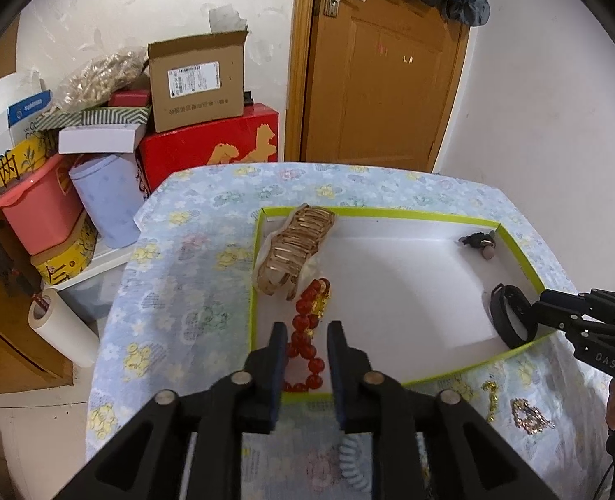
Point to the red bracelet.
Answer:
[307, 323]

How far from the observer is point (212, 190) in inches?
11.38

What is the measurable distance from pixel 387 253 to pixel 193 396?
0.202 m

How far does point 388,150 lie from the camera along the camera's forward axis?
1.101 metres

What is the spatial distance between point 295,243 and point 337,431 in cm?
12.1

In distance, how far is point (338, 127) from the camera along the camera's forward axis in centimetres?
90.6

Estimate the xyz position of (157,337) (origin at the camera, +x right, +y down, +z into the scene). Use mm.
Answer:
(-109, 62, 153)

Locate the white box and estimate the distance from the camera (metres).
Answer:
(392, 220), 0.235 metres

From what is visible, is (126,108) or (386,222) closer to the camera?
(386,222)

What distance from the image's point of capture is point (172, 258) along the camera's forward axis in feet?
0.681

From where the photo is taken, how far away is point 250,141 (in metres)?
0.673

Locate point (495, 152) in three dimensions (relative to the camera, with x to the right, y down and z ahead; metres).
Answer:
(0.964, -0.515, 0.963)

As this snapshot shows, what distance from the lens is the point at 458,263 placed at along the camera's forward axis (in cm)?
23.1

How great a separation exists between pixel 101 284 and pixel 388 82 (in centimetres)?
125.0

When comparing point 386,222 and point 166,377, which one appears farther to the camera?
point 386,222

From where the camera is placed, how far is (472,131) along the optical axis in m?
1.064

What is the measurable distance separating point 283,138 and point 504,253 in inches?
32.87

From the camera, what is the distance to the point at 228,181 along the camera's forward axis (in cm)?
30.6

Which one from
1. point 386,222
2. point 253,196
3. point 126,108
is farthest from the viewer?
point 126,108
